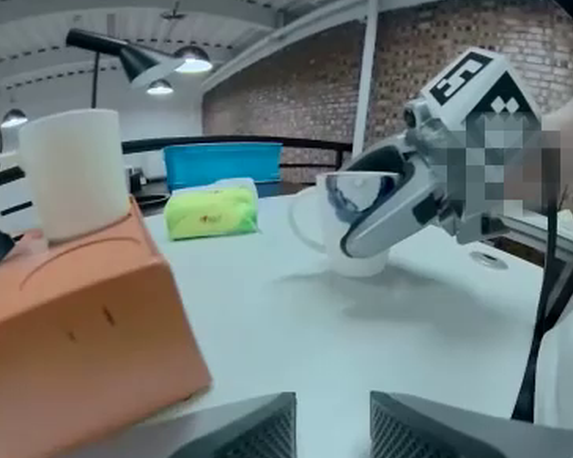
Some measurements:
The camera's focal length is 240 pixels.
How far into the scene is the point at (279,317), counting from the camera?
0.19 m
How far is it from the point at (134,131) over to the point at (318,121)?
3.98 m
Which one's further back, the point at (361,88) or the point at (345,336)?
the point at (361,88)
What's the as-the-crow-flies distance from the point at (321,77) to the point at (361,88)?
0.83 m
